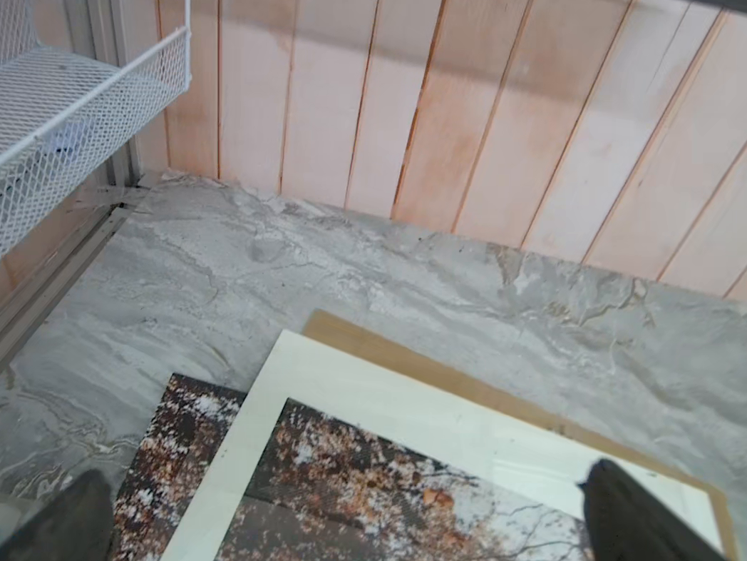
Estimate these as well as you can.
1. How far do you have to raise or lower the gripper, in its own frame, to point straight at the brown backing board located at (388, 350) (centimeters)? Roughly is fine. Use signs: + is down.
16
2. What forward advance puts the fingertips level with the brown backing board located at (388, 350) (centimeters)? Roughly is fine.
22
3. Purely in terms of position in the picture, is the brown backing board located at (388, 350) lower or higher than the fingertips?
higher
